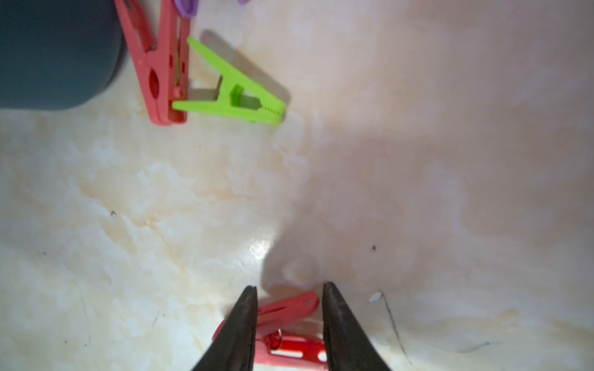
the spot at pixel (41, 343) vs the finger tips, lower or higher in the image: lower
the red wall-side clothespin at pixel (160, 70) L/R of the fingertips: left
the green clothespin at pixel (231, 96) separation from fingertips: 89 millimeters
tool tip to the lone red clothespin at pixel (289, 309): 5 millimeters
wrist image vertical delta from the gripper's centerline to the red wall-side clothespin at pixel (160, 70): up: 88 millimeters
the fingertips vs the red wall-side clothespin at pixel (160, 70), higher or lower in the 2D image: lower
